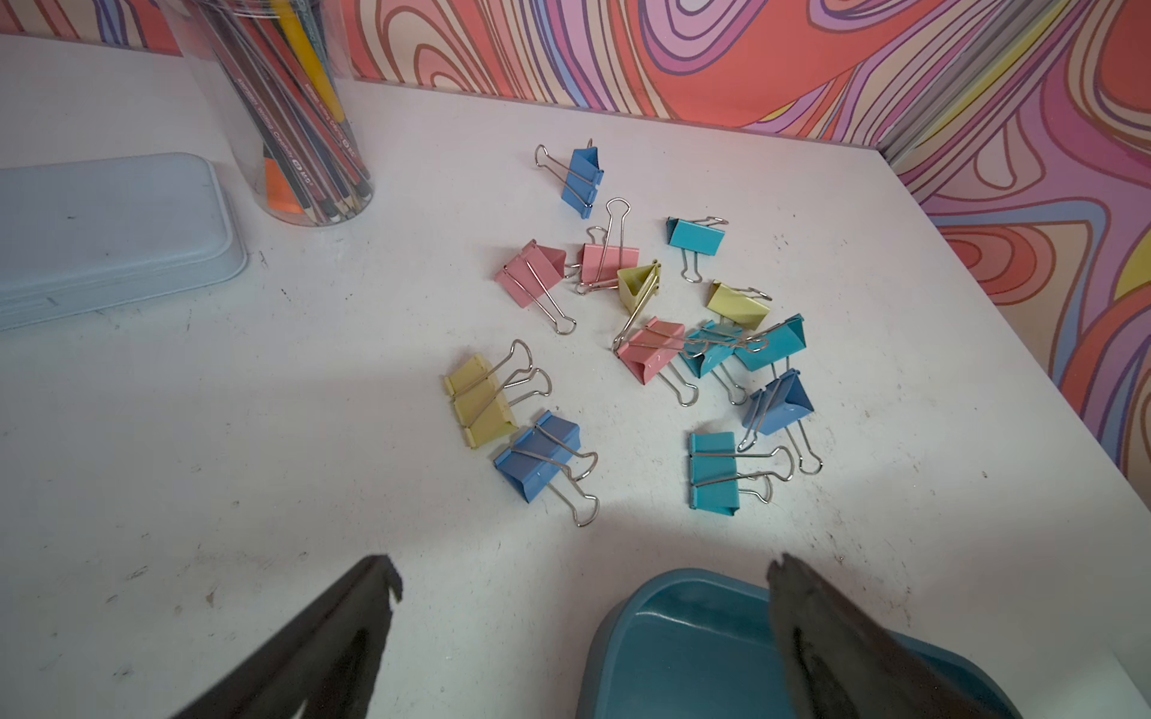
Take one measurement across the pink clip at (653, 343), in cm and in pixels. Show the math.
Physical span ≈ 3.5 cm
Opposite edges: (640, 329), (670, 362)
Span in the image = √((670 - 640)² + (362 - 329)²) = 45 px
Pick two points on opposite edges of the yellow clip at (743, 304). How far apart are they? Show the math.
Physical span ≈ 5.5 cm
Opposite edges: (711, 287), (765, 316)
Span in the image = √((765 - 711)² + (316 - 287)²) = 61 px
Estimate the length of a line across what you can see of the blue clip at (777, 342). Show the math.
Physical span ≈ 5.3 cm
Opposite edges: (741, 361), (802, 330)
Span in the image = √((802 - 741)² + (361 - 330)²) = 68 px
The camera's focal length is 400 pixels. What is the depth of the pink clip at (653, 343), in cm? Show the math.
Depth = focal length × physical span / span in the image = 400 × 3.5 / 45 = 31.1 cm
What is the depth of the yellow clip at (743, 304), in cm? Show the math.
Depth = focal length × physical span / span in the image = 400 × 5.5 / 61 = 36.1 cm
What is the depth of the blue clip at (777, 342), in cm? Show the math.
Depth = focal length × physical span / span in the image = 400 × 5.3 / 68 = 31.2 cm
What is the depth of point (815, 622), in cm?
7.7
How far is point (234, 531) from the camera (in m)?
0.212
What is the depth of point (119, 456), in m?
0.214
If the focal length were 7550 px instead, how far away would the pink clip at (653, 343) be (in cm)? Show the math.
Depth = focal length × physical span / span in the image = 7550 × 3.5 / 45 = 587.2 cm
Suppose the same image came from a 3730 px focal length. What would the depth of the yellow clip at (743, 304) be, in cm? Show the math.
Depth = focal length × physical span / span in the image = 3730 × 5.5 / 61 = 336.3 cm
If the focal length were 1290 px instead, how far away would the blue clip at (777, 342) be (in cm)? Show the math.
Depth = focal length × physical span / span in the image = 1290 × 5.3 / 68 = 100.5 cm
